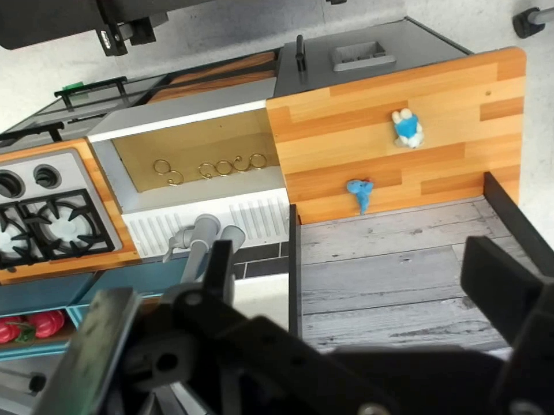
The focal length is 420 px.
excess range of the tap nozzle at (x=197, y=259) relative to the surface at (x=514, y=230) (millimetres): 114
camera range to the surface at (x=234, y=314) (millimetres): 105
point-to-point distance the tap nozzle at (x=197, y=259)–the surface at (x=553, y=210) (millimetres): 1202
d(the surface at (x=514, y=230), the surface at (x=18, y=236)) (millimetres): 874
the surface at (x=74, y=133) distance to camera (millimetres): 794
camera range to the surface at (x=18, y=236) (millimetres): 835
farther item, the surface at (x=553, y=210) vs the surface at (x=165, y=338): surface at (x=553, y=210)
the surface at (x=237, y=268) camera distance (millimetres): 778
